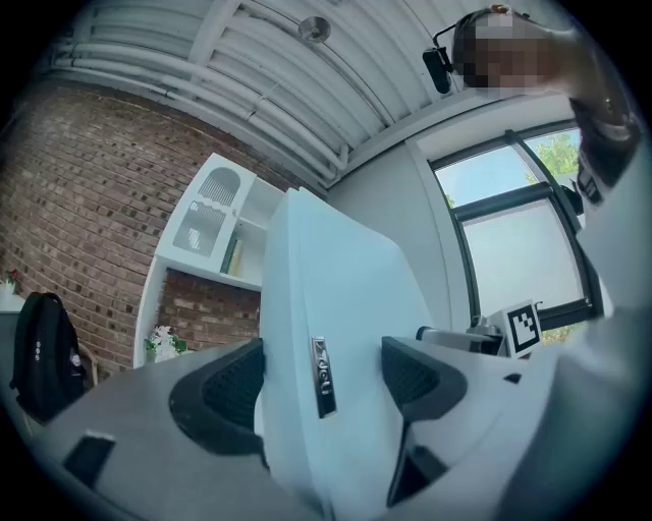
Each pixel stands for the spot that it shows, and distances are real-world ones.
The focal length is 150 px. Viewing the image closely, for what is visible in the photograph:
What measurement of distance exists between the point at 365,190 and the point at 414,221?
0.659m

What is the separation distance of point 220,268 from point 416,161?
155.9 cm

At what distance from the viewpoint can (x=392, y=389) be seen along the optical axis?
69 millimetres

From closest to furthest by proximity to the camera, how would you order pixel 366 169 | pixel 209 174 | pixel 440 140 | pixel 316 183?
pixel 209 174 < pixel 440 140 < pixel 366 169 < pixel 316 183

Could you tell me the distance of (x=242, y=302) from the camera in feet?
3.171

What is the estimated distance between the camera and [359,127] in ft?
4.399

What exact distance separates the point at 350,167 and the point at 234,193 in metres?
1.329

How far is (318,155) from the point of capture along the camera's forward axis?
1460 millimetres

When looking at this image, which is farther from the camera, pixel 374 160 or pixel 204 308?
pixel 374 160

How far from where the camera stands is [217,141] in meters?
1.017

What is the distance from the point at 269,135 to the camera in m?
1.179

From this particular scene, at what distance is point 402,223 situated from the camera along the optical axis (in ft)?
3.331

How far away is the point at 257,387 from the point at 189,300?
105.0 cm

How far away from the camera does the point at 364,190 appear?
142.9 centimetres

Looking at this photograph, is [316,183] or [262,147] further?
[316,183]

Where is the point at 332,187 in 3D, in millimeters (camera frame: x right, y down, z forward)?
(88, -944, 1883)

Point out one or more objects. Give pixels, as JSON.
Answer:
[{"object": "slab", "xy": [336, 306]}, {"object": "small metal badge", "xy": [321, 377]}]

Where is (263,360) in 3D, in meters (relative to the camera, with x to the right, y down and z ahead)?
(-0.036, 0.059, 0.077)
